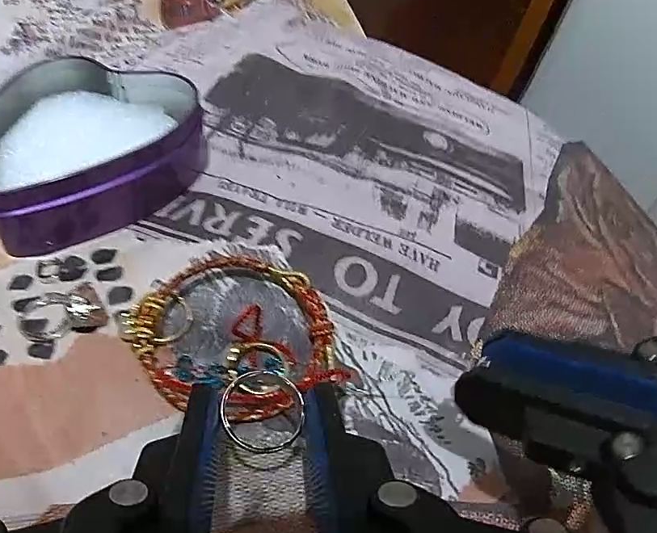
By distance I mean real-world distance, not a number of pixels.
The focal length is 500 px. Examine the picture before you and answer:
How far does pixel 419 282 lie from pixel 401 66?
177 mm

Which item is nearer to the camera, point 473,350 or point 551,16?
point 473,350

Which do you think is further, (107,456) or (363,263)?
(363,263)

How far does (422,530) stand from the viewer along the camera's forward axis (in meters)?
0.070

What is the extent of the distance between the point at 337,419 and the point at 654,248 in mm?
247

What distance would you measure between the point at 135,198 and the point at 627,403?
17.8cm

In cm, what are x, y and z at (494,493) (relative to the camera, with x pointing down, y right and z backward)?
(7.0, 5.4, -13.8)

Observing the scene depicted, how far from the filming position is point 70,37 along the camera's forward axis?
25.6 cm

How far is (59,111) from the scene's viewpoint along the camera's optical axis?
0.656 ft

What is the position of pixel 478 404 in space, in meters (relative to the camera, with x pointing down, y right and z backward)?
(0.035, 0.040, -0.122)

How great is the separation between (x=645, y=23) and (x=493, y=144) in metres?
0.928

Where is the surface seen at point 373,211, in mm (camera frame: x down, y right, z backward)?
(-23, 19, -205)

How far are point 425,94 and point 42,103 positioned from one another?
21.3 centimetres

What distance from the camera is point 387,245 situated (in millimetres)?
194

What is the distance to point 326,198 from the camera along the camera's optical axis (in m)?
0.207

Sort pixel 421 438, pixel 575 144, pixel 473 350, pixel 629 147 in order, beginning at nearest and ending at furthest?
pixel 421 438
pixel 473 350
pixel 575 144
pixel 629 147

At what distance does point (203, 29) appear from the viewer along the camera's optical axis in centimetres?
30.8

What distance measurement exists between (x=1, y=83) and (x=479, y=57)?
1.790 meters

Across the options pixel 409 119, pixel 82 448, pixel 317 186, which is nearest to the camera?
pixel 82 448

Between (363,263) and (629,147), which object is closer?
(363,263)

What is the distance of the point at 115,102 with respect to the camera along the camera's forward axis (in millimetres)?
210

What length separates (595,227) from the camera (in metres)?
0.240

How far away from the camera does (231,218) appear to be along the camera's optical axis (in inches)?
7.61
